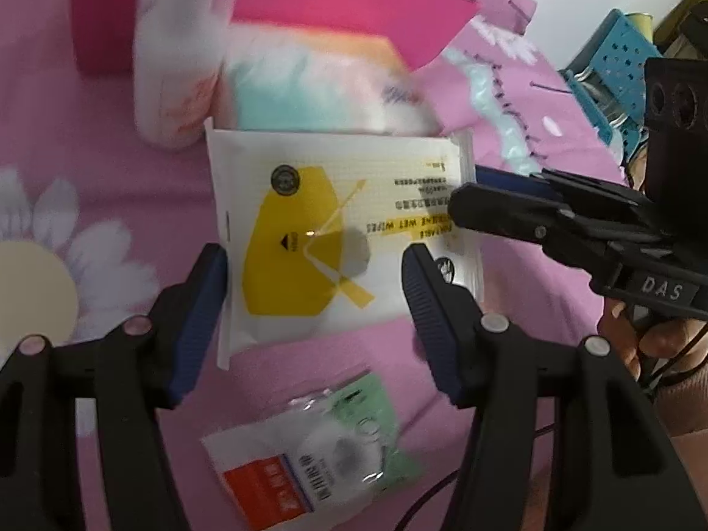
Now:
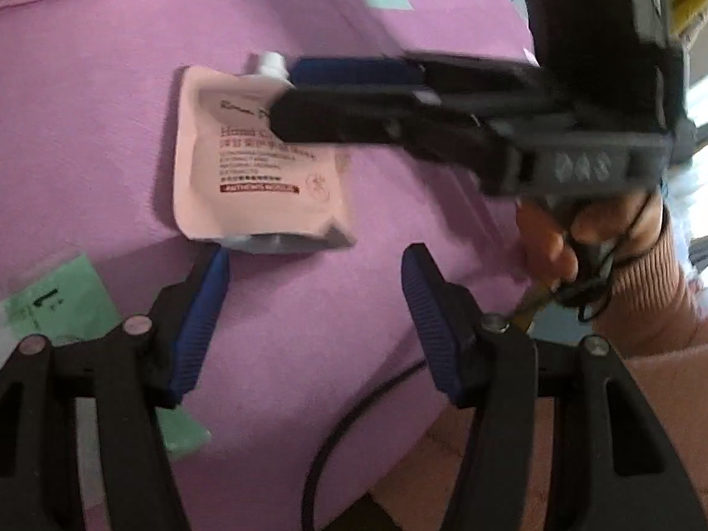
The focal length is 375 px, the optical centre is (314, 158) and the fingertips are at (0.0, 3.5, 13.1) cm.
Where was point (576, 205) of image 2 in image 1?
[651, 322]
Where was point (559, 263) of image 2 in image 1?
[629, 368]
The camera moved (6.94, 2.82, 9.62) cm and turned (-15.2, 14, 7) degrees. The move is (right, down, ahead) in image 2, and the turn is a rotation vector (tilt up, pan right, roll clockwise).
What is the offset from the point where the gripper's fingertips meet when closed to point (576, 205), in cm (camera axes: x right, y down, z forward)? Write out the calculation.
In image 1: (651, 322)
Lens distortion: too large to triangulate
Depth by eye ~ 14.1 cm
Right of the camera ~ 12.1 cm
Down from the camera ~ 2.2 cm
Offset = (right, down, depth) - fingertips = (12.1, 2.2, 14.1) - (0.0, 3.5, 13.1) = (12.1, -1.3, 1.0) cm
Is that point where the fingertips would close? no
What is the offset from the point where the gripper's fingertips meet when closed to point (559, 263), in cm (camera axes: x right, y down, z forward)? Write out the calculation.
In image 1: (629, 368)
Lens distortion: too large to triangulate
Depth by eye ~ 15.4 cm
Right of the camera ~ 12.4 cm
Down from the camera ~ 5.3 cm
Offset = (right, down, depth) - fingertips = (12.4, 5.3, 15.4) - (0.0, 3.5, 13.1) = (12.4, 1.8, 2.3) cm
Is that point where the fingertips would close? no
